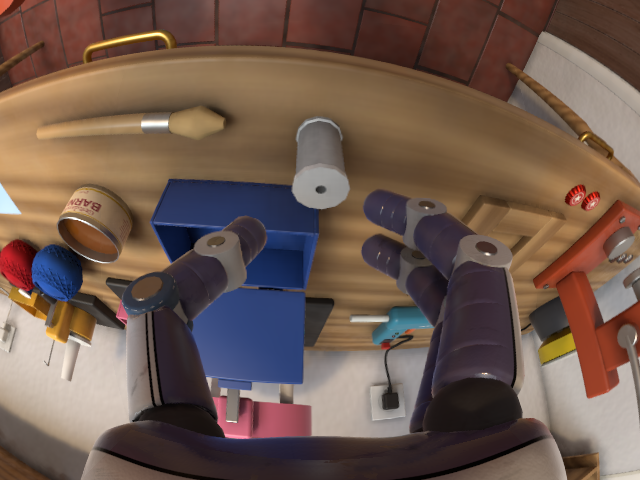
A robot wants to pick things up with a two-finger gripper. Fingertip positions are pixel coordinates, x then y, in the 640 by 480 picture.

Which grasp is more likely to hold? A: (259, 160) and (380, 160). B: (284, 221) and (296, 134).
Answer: A

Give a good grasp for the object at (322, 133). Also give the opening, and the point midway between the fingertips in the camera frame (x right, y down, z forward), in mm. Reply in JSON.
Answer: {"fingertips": [[278, 156], [362, 153]], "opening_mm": 50, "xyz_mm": [0, -51, 160]}

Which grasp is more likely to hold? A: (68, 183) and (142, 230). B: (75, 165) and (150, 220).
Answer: A

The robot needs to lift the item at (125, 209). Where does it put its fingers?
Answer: [[69, 181], [142, 229]]

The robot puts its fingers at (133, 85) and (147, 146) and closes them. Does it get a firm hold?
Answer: Yes

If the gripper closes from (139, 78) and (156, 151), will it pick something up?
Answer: Yes

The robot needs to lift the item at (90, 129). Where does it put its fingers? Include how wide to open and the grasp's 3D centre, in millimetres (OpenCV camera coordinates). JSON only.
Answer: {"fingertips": [[108, 98], [120, 139]], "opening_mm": 35, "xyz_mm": [-141, -82, 144]}

